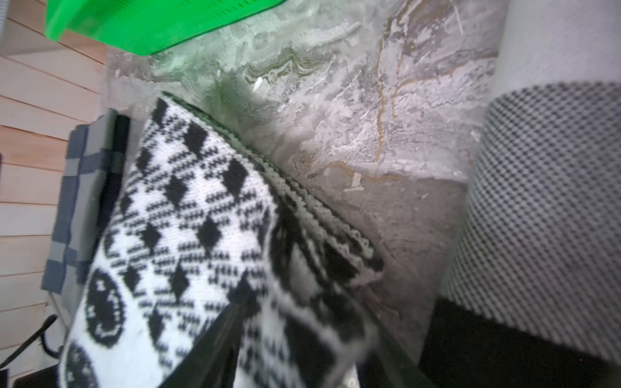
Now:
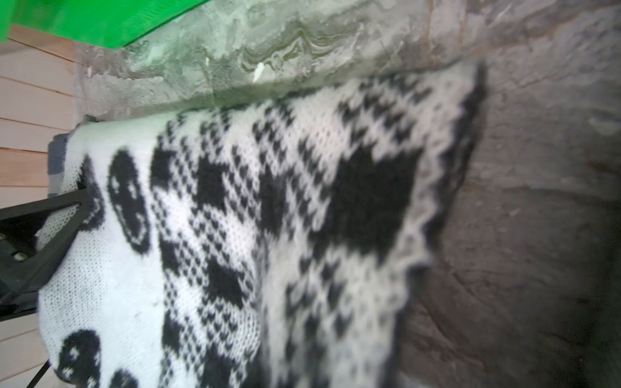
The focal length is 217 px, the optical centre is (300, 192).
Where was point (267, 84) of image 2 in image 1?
[263, 94]
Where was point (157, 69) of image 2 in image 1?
[177, 75]
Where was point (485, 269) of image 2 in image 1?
[404, 239]
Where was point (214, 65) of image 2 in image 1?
[224, 76]
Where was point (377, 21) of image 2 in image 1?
[345, 54]
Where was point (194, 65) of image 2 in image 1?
[207, 75]
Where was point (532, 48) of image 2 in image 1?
[440, 82]
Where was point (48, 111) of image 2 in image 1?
[74, 103]
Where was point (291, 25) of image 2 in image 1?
[285, 51]
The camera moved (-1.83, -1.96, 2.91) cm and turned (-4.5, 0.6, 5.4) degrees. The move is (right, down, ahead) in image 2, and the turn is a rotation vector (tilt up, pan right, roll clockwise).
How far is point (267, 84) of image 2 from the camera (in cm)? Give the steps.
Same point in image 1: (263, 94)
Lens distortion: small, but non-square pixels can throw off triangulation
Estimated depth ~ 14.6 cm
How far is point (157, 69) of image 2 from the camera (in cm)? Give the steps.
Same point in image 1: (177, 75)
Lens distortion: small, but non-square pixels can throw off triangulation
Estimated depth ~ 23.2 cm
